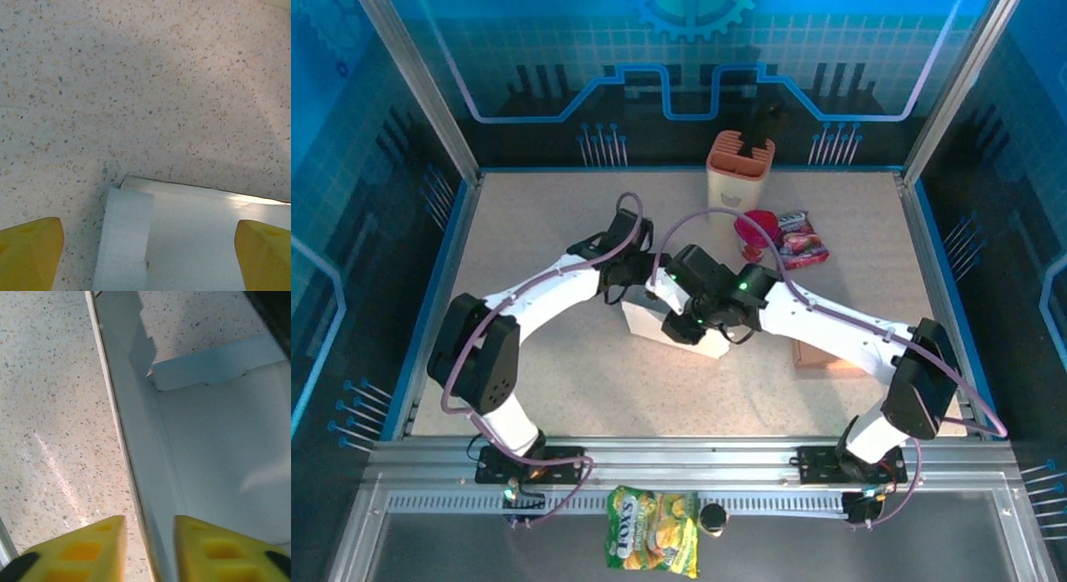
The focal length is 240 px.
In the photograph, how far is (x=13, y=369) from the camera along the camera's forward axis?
273 millimetres

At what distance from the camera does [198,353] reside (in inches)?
9.73

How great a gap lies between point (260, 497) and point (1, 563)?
277mm

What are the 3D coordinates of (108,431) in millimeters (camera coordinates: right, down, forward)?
(-40, -5, 258)

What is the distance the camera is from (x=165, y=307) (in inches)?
10.60

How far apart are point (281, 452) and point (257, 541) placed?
0.203 meters

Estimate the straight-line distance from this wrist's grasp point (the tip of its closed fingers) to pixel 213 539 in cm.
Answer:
3.0

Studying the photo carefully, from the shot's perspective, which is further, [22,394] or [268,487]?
[22,394]

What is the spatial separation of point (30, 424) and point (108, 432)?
0.090 meters

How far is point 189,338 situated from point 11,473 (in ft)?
0.810

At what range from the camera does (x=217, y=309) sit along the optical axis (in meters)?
0.265

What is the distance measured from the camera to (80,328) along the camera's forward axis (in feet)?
0.897

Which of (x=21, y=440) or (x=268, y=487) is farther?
(x=21, y=440)

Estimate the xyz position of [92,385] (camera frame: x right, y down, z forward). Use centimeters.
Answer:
(-6.0, -5.6, 26.5)

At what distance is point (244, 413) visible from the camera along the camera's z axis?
0.798ft

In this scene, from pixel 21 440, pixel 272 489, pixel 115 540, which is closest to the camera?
pixel 115 540

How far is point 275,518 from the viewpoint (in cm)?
23.2

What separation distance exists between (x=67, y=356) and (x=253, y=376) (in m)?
0.205

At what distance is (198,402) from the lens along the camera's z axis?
0.246 meters

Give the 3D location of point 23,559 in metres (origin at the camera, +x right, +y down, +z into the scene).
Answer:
(-0.031, 0.032, 0.060)

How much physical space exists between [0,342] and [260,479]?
32.8 cm

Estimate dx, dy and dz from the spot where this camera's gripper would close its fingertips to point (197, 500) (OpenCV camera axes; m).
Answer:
(0.050, 0.029, 0.146)

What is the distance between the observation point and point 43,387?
0.881 ft

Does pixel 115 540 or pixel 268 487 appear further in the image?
pixel 268 487

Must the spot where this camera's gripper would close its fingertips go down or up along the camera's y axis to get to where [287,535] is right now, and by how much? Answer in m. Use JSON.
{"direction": "down", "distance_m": 0.062}

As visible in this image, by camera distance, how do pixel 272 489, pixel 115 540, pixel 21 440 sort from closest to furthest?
pixel 115 540 → pixel 272 489 → pixel 21 440

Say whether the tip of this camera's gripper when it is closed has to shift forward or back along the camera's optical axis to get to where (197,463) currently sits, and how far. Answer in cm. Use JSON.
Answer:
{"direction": "forward", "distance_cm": 14.9}
